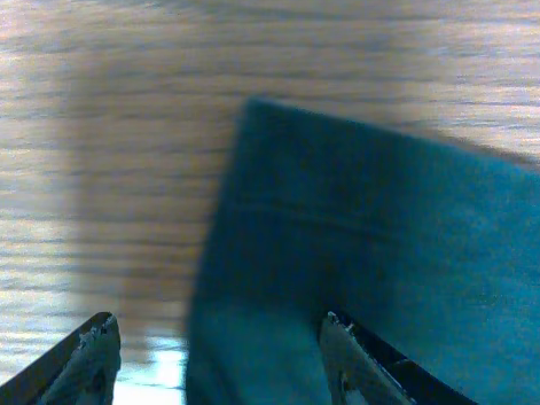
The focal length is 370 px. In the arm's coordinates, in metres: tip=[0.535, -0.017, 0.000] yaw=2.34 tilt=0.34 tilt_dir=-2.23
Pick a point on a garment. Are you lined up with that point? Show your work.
Garment: pixel (390, 227)
Where the gripper would land: (217, 321)
Gap right in the image ≈ 0.043 m
Gap up in the image ≈ 0.026 m
Image right, in the arm's axes = (cos(yaw), sin(yaw)) = (cos(2.34), sin(2.34)) = (-0.696, 0.718)
Image up, in the arm's axes = (-sin(yaw), cos(yaw)) = (-0.718, -0.696)
Move = gap right · image right + gap up · image up = 0.043 · (-0.696, 0.718) + 0.026 · (-0.718, -0.696) = (-0.049, 0.013) m
Target = tip + move = (0.535, -0.017) + (-0.049, 0.013) = (0.486, -0.004) m
Length of the move = √((-0.049)² + 0.013²) = 0.051 m
Lined up (within 0.02 m)? 0.051 ≥ 0.02, so no
